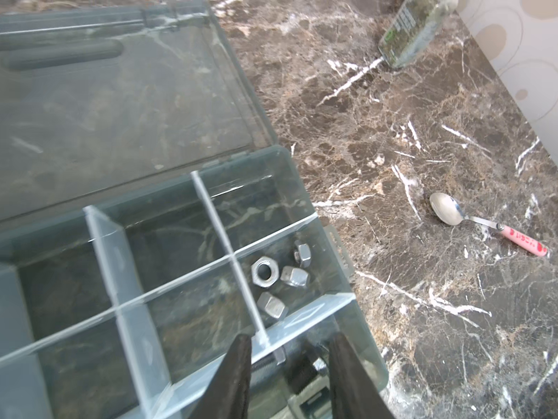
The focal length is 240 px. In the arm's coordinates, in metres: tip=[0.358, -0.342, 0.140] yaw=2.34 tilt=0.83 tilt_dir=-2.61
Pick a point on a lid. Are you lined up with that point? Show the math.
Lid: at (97, 99)
Spot straight below the gripper: (261, 330)
Gap right in the image ≈ -0.157 m
Gap up in the image ≈ 0.188 m
Image right, in the arm's axes = (cos(yaw), sin(yaw)) = (cos(2.34), sin(2.34)) = (-0.696, 0.718)
Image up, in the arm's axes = (-sin(yaw), cos(yaw)) = (-0.718, -0.696)
Move = gap right × image right + gap up × image up = -0.157 × (-0.696, 0.718) + 0.188 × (-0.718, -0.696) = (-0.026, -0.244) m
Goal = tip + move = (0.358, -0.342) + (-0.026, -0.244) = (0.332, -0.586) m
Distance to move = √((-0.026)² + (-0.244)²) = 0.245 m
Lined up (within 0.02 m)? 0.245 ≥ 0.02, so no
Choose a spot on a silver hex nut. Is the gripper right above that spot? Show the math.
Silver hex nut: at (293, 275)
Spot straight below the gripper: (261, 330)
Gap right in the image ≈ 0.031 m
Gap up in the image ≈ 0.036 m
Image right, in the arm's axes = (cos(yaw), sin(yaw)) = (cos(2.34), sin(2.34)) = (-0.696, 0.718)
Image up, in the arm's axes = (-sin(yaw), cos(yaw)) = (-0.718, -0.696)
Move = gap right × image right + gap up × image up = 0.031 × (-0.696, 0.718) + 0.036 × (-0.718, -0.696) = (-0.047, -0.003) m
Goal = tip + move = (0.358, -0.342) + (-0.047, -0.003) = (0.311, -0.345) m
Distance to move = √((-0.047)² + (-0.003)²) = 0.047 m
Lined up (within 0.02 m)? 0.047 ≥ 0.02, so no
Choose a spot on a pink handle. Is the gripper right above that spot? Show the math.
Pink handle: at (527, 243)
Spot straight below the gripper: (261, 330)
Gap right in the image ≈ 0.337 m
Gap up in the image ≈ 0.080 m
Image right, in the arm's axes = (cos(yaw), sin(yaw)) = (cos(2.34), sin(2.34)) = (-0.696, 0.718)
Image up, in the arm's axes = (-sin(yaw), cos(yaw)) = (-0.718, -0.696)
Move = gap right × image right + gap up × image up = 0.337 × (-0.696, 0.718) + 0.080 × (-0.718, -0.696) = (-0.292, 0.186) m
Goal = tip + move = (0.358, -0.342) + (-0.292, 0.186) = (0.066, -0.156) m
Distance to move = √((-0.292)² + 0.186²) = 0.346 m
Lined up (within 0.02 m)? 0.346 ≥ 0.02, so no
